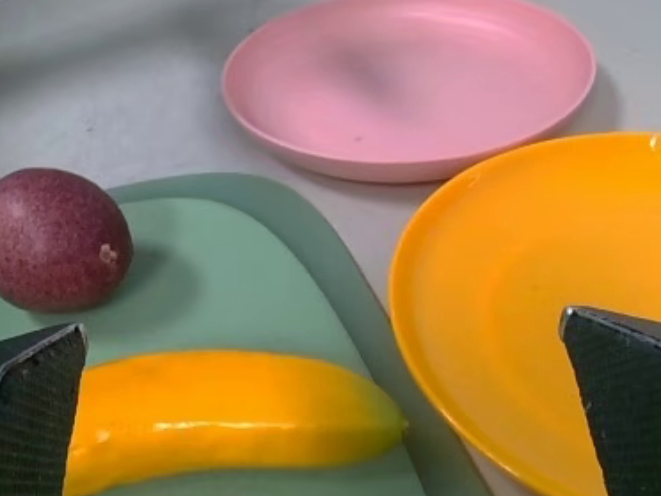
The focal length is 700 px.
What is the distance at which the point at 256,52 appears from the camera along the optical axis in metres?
0.423

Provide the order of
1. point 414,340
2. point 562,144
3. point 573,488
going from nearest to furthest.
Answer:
point 573,488, point 414,340, point 562,144

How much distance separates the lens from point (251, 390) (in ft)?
0.684

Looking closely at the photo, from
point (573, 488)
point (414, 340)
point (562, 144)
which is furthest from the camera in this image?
point (562, 144)

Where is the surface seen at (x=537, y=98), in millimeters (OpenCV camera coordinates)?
(106, -77, 382)

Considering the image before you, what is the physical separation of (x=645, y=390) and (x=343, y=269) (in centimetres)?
20.9

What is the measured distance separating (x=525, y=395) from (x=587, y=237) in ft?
0.303

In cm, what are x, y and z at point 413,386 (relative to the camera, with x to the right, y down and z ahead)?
(2.8, 4.8, 24.1)

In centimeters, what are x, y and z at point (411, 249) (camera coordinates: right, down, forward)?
(3.1, 0.1, 27.9)

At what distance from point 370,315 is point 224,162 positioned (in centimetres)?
13.7

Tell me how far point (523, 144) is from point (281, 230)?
0.115m

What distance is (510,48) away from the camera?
0.426m

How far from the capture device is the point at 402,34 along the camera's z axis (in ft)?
1.494

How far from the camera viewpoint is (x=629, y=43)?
0.434 m

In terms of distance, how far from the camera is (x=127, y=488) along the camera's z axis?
0.708 feet

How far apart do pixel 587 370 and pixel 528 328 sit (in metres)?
0.170

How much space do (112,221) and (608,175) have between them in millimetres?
214

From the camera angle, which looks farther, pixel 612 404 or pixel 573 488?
pixel 573 488

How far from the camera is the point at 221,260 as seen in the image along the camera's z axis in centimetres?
29.8

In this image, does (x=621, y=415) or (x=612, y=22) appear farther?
(x=612, y=22)

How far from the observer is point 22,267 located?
0.246 m

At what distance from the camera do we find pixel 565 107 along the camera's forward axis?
36.3 cm

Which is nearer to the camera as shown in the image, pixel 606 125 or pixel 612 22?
pixel 606 125
